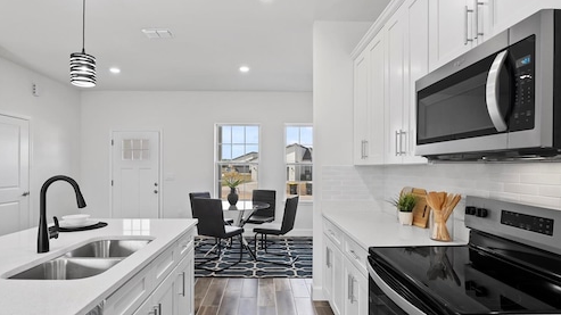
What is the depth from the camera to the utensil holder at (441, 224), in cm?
193.2
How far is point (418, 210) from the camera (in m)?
2.41
